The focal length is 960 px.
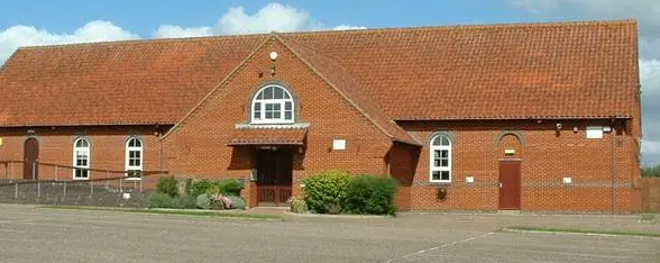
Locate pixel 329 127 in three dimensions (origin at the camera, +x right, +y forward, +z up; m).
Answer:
(-0.02, 36.03, 0.15)

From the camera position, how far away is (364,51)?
4270cm

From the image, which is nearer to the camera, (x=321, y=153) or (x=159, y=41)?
(x=321, y=153)

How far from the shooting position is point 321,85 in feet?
119

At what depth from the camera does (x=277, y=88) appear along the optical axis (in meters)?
36.9

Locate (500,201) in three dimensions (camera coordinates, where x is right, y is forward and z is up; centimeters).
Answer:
(658, 3740, -271)

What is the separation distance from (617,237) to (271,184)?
634 inches

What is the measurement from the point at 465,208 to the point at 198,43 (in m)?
15.8

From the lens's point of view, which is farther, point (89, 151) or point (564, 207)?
point (89, 151)

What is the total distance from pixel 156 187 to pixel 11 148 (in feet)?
32.5

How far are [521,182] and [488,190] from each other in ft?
4.26

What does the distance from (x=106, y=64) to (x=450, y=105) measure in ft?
57.1

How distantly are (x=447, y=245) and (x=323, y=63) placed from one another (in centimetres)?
1842

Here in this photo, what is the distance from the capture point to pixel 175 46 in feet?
151

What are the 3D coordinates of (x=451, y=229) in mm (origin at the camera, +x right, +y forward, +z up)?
(3424, 27177, -2761)

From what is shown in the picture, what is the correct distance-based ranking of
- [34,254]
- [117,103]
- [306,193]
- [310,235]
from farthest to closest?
1. [117,103]
2. [306,193]
3. [310,235]
4. [34,254]

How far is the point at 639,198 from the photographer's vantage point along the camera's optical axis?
37.6 m

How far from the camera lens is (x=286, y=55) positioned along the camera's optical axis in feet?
120

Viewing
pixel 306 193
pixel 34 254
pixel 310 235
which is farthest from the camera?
pixel 306 193

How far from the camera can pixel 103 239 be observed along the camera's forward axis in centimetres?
2006

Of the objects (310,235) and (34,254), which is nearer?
(34,254)

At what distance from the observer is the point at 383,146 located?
34.9 metres

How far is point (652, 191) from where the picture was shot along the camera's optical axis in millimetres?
38567
